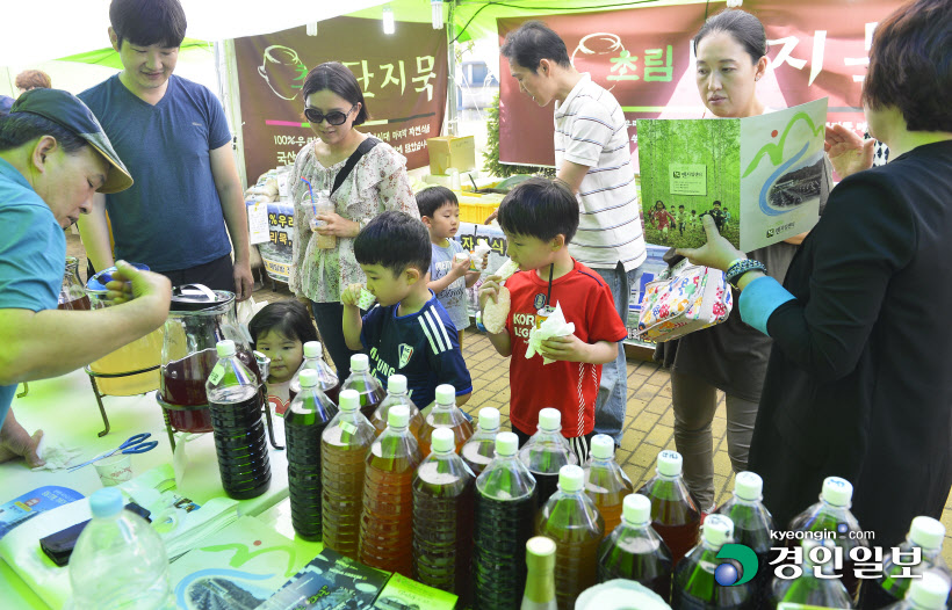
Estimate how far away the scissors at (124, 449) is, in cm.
180.3
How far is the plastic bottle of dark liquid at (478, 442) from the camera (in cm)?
115.5
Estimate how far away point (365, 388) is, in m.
1.453
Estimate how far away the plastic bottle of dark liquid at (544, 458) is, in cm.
113.7
